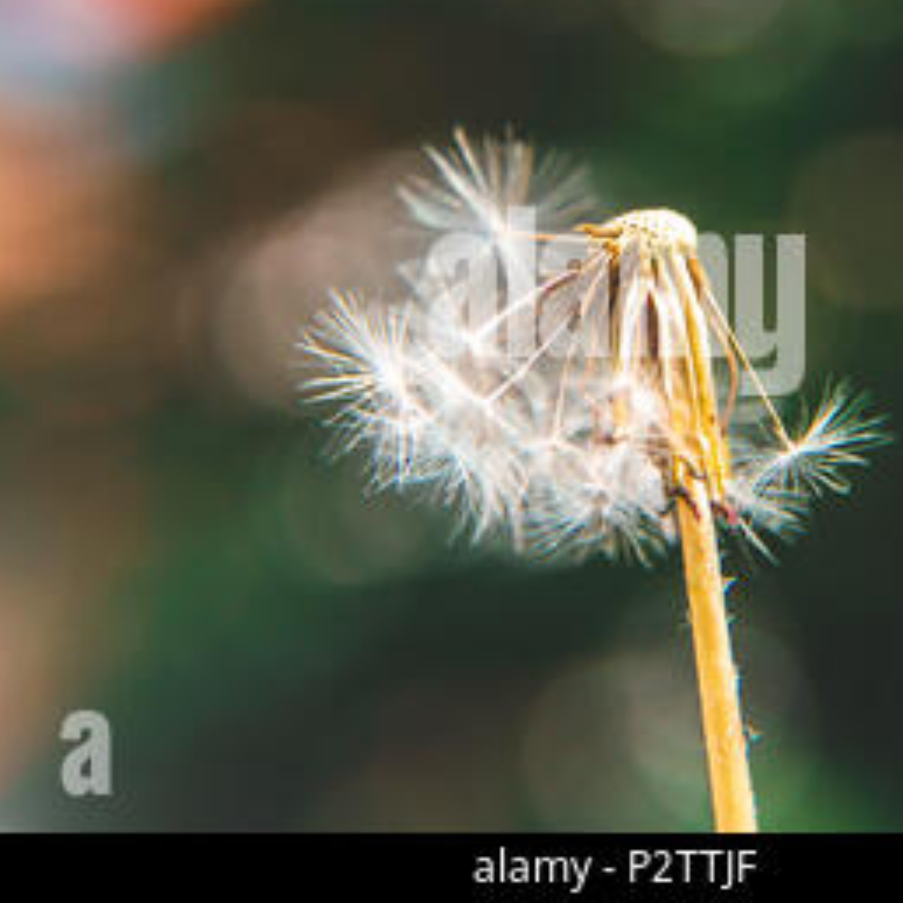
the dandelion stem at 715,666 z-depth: 111 mm
